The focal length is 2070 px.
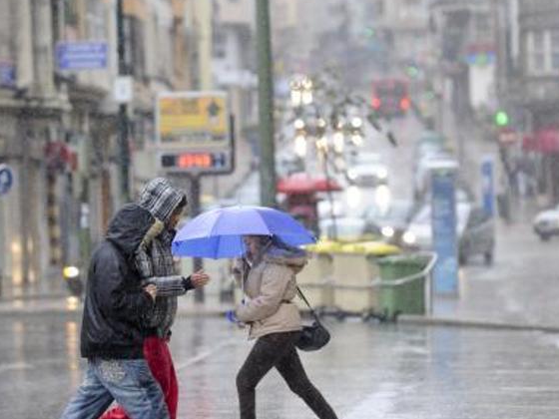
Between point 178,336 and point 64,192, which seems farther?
point 64,192

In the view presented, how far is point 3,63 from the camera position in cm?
4746

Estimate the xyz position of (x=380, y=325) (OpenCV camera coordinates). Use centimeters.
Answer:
(148, 170, 3038)

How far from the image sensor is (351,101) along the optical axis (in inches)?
1760

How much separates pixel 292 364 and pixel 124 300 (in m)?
2.87

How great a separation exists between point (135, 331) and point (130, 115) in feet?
166

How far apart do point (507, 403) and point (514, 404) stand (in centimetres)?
11

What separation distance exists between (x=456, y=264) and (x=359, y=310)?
22.8 ft

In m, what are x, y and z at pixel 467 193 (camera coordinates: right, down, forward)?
(6.80, -0.60, 75.00)

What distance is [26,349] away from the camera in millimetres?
26414

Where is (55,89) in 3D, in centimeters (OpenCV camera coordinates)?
(-550, -295, 5081)

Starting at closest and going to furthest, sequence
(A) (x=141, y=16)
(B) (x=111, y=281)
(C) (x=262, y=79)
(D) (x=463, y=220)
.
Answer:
(B) (x=111, y=281) → (C) (x=262, y=79) → (D) (x=463, y=220) → (A) (x=141, y=16)

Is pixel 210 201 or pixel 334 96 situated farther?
pixel 210 201

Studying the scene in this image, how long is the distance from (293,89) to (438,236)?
23.5 feet

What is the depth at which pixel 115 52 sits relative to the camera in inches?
2407

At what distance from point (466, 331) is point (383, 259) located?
8.23ft

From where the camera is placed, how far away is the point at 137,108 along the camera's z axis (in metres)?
63.6

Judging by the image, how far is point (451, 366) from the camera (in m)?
22.3

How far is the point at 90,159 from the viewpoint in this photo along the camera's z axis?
5854cm

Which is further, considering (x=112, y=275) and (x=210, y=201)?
(x=210, y=201)

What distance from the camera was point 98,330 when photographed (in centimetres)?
1163

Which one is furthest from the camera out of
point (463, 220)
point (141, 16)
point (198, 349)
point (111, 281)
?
point (141, 16)

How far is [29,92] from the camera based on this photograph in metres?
48.8
